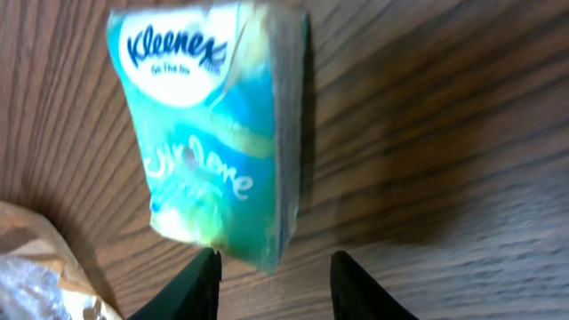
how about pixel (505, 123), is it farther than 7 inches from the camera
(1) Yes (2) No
2

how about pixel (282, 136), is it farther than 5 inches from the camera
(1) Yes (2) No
2

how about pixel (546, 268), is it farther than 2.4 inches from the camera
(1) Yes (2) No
1

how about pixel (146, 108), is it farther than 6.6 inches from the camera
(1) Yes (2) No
2

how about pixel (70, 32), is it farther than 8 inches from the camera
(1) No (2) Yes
1

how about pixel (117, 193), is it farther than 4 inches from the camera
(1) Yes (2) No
1

